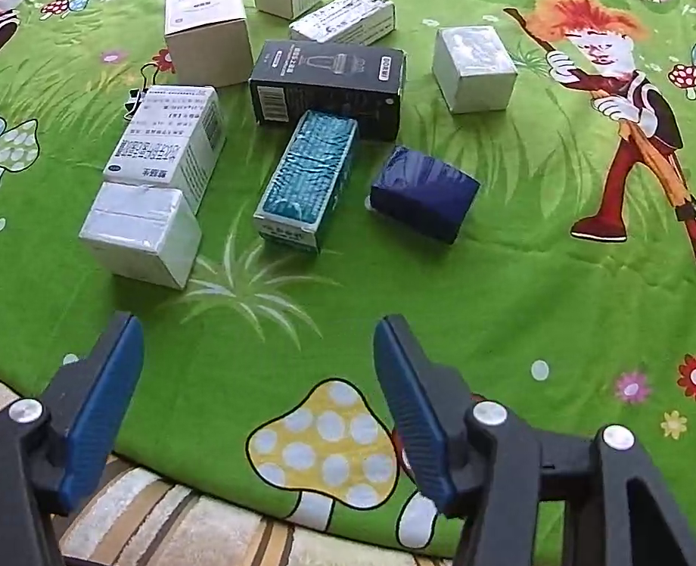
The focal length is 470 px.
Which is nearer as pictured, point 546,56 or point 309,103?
point 309,103

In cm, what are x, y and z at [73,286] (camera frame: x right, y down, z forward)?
(-14.6, 0.7, 22.1)

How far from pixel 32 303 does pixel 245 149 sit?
0.154 metres

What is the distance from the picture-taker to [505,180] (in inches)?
9.89

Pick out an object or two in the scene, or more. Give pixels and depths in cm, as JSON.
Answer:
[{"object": "teal box", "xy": [307, 183], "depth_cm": 21.6}, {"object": "navy box", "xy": [422, 194], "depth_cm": 21.8}, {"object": "black box", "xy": [329, 84], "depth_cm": 22.6}, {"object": "bright green cartoon cloth", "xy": [480, 303], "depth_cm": 22.2}]

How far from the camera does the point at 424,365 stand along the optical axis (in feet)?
0.326

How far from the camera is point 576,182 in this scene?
25.0 centimetres

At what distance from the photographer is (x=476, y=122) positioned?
0.268m

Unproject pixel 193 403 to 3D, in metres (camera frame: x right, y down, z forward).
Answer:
(-0.068, 0.057, 0.201)

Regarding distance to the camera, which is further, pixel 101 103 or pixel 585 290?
pixel 101 103

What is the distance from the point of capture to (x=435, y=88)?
278mm

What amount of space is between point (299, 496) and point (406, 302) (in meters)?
0.101

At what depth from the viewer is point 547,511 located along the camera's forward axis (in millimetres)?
182

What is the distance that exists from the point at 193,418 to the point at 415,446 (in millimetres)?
141

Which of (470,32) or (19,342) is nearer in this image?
(19,342)

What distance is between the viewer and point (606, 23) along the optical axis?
0.316 m

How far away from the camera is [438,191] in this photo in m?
0.219

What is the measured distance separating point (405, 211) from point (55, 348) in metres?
0.194
